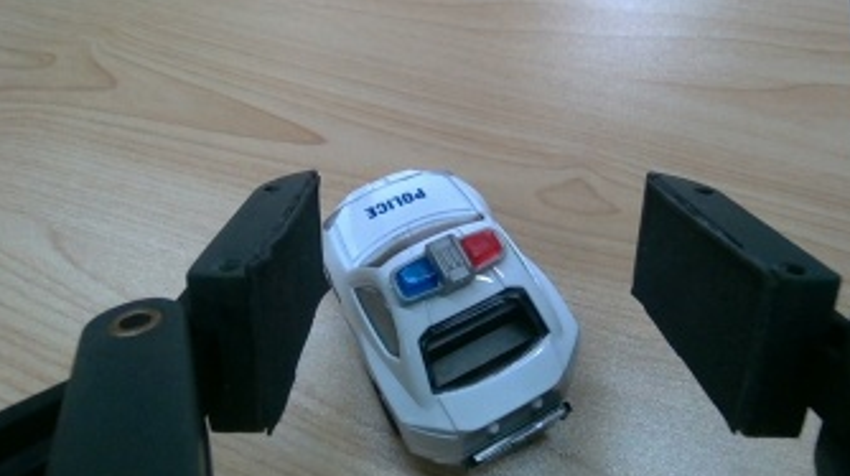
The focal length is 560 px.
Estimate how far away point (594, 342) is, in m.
0.129
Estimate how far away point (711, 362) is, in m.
0.079
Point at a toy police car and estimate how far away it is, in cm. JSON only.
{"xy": [446, 316], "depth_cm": 9.8}
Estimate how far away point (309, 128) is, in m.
0.163
